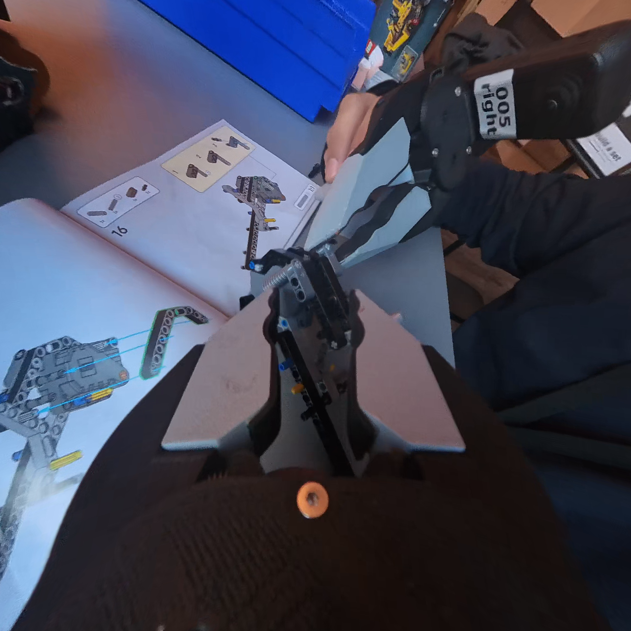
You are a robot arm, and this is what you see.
depth from camera for the spot at pixel (567, 515) -> Roughly 8 inches
Give me the range from the camera to the spot at pixel (529, 423). -> Roughly 10 inches
Which has the lower depth value, the spot at pixel (489, 57) or the spot at pixel (573, 204)? -> The spot at pixel (573, 204)
Check if the spot at pixel (601, 458) is closer to camera than the spot at pixel (155, 458). Yes or no? -> No
